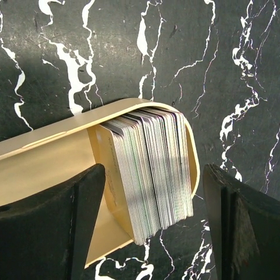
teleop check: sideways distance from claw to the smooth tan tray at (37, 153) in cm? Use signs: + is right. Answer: -9
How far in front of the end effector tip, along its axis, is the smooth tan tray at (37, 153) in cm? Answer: 2
